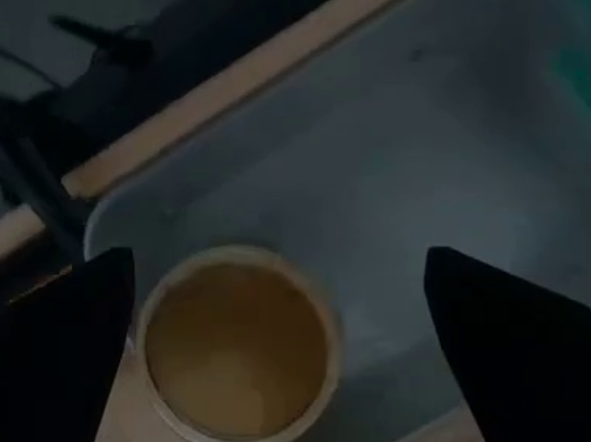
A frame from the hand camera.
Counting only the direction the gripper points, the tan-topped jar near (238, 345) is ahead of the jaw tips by 1 inch.
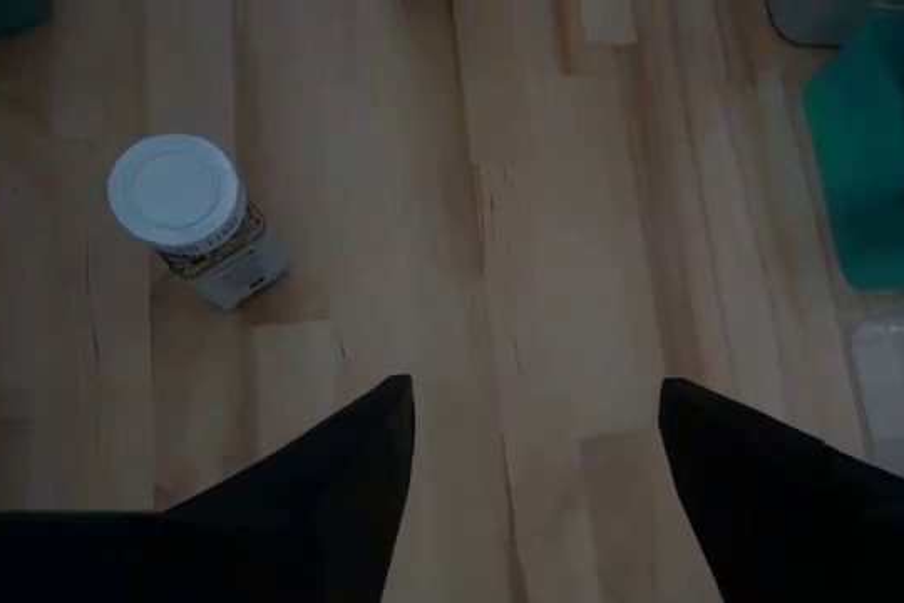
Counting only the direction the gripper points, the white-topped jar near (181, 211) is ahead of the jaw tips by 4 inches.
